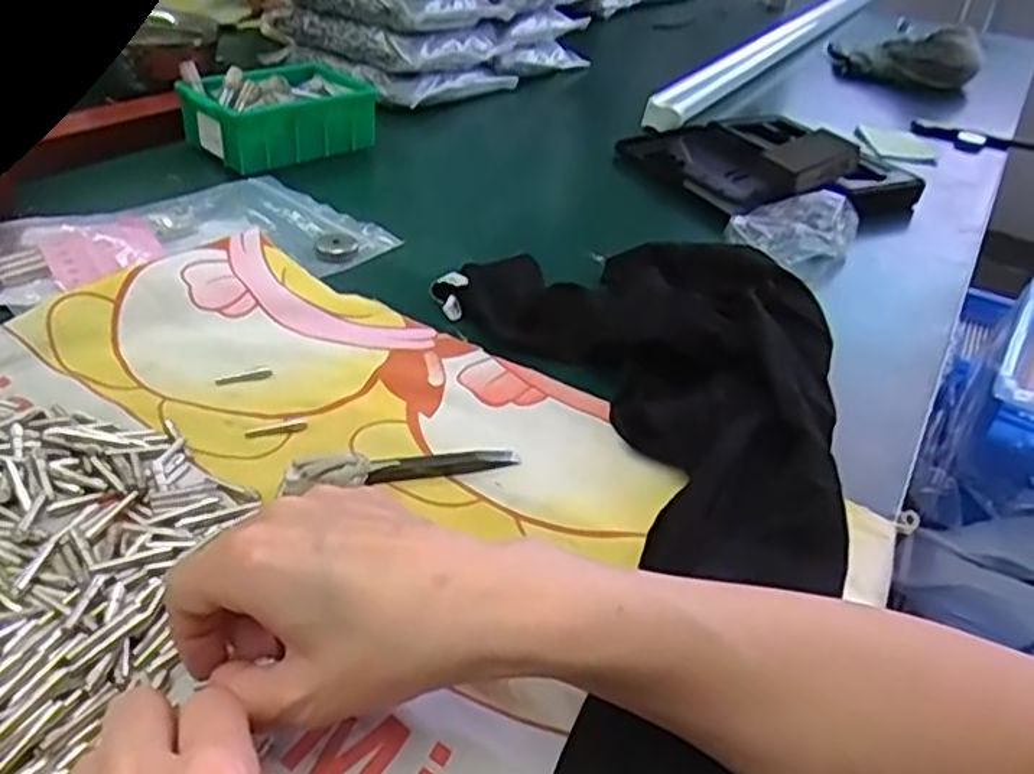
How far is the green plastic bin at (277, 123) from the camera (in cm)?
69.5
